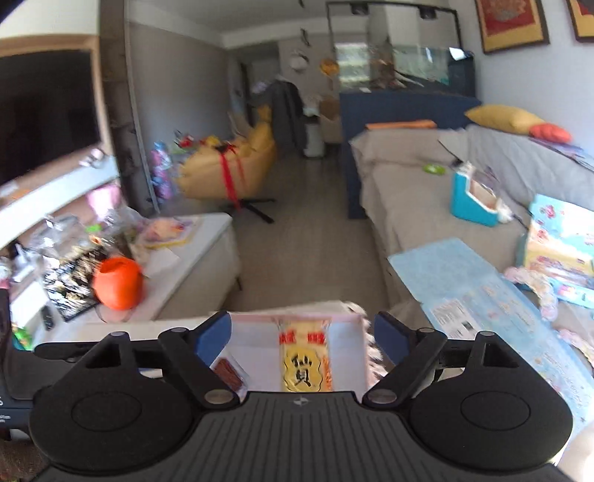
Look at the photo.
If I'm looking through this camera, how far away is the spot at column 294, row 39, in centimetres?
409.5 cm
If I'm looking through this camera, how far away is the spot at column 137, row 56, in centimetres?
206.6 cm
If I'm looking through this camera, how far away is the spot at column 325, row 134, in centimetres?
285.6 cm
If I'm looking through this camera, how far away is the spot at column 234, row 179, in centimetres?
173.6 cm
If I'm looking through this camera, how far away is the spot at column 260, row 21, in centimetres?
366.8 cm
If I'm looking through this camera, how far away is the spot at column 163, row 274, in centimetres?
78.7 cm
